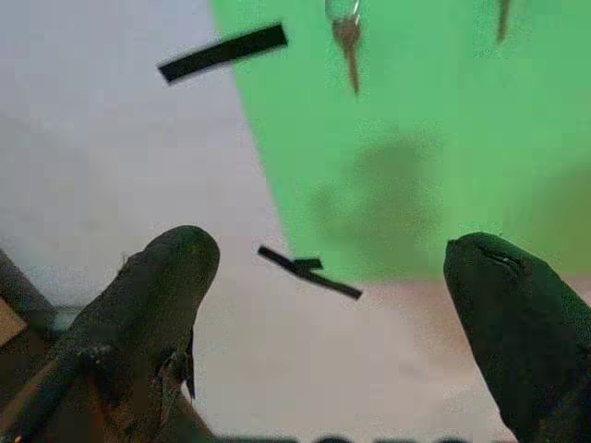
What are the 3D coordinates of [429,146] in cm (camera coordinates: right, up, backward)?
(10.4, 6.0, -29.8)

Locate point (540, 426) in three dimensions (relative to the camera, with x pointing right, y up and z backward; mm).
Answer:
(40, -34, -61)

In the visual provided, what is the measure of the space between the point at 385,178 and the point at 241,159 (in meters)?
0.135

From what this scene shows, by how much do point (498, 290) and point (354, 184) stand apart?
0.266 meters

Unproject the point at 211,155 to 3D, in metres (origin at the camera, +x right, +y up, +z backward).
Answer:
(-0.084, 0.063, -0.361)

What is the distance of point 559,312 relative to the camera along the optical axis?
0.063 m

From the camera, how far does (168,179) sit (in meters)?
0.394

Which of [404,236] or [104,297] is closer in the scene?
[104,297]

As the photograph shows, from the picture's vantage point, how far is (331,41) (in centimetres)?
27.0

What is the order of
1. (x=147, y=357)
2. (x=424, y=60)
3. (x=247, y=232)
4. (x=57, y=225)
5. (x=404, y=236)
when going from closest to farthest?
(x=147, y=357) < (x=424, y=60) < (x=404, y=236) < (x=247, y=232) < (x=57, y=225)

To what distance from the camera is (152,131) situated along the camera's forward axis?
36.3cm

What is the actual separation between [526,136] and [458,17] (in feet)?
0.326

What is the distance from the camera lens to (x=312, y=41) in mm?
274

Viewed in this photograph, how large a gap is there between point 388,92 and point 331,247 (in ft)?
0.546

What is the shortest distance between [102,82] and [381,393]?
1.678 feet

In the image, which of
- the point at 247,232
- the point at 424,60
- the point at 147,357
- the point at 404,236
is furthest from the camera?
the point at 247,232

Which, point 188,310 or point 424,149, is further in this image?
point 424,149

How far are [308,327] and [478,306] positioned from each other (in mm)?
413

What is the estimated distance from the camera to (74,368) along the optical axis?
2.14 inches

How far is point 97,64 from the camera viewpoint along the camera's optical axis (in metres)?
0.333

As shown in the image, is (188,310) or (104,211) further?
(104,211)

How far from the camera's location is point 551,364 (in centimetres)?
6.1

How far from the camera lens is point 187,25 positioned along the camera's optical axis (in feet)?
0.961
